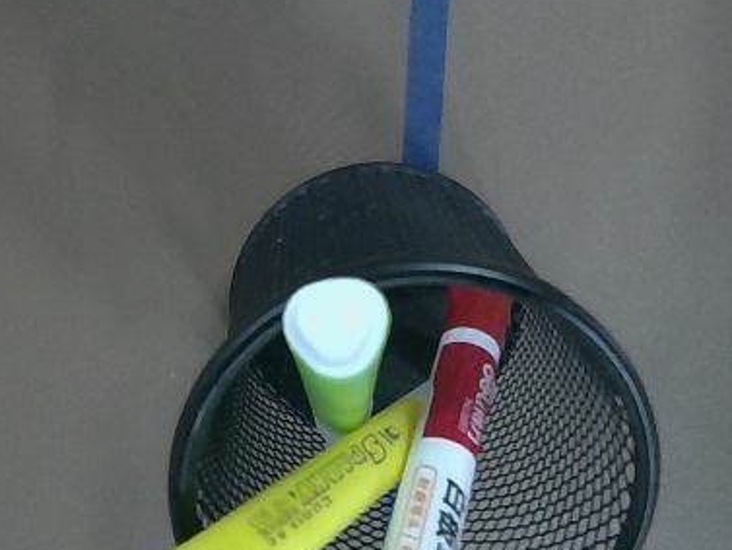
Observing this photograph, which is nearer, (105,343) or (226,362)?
(226,362)

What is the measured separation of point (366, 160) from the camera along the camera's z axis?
0.793ft

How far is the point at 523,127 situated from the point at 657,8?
46mm

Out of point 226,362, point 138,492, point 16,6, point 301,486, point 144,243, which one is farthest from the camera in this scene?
point 138,492

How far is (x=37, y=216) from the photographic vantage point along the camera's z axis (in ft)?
0.791

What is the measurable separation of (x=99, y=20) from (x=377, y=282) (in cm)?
12.0

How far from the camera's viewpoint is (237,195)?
24.3 centimetres

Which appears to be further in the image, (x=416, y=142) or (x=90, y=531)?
(x=90, y=531)

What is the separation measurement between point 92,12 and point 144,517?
146mm

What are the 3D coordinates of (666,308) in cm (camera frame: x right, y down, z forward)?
(8.8, 1.0, 26.2)

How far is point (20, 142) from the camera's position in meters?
0.234

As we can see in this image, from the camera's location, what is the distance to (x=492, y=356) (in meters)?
0.216

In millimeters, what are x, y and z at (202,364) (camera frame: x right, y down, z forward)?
(-46, 25, 258)

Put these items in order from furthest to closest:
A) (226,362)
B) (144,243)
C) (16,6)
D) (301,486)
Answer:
(144,243) > (16,6) > (301,486) > (226,362)

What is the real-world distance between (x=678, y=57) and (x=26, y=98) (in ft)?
0.561

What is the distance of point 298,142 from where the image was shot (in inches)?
9.41

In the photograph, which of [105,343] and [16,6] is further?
[105,343]

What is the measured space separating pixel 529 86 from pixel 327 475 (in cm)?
11.8

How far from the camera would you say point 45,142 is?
23.5 centimetres

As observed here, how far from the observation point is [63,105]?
0.232 meters

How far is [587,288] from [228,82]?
0.116 m

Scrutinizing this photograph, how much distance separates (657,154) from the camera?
247 mm

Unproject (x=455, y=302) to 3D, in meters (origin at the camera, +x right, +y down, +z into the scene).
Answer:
(0.023, 0.007, 0.229)
